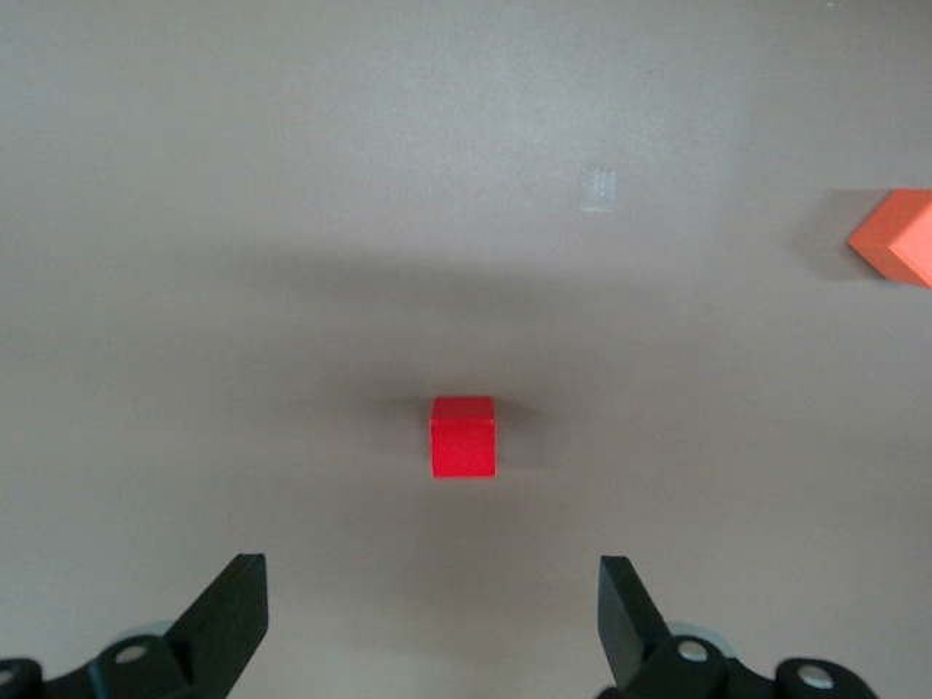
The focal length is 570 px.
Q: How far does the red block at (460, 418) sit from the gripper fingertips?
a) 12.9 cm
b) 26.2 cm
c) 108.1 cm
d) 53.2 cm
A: b
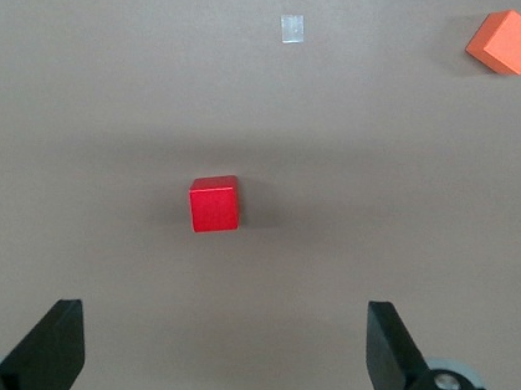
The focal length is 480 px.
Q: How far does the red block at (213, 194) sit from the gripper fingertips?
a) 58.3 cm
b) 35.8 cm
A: b
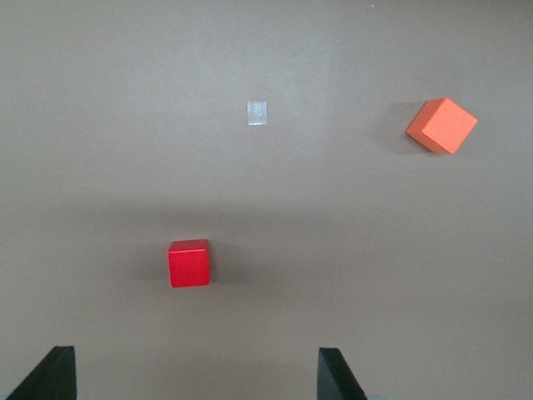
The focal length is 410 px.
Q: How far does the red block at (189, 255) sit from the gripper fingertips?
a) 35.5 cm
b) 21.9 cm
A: a
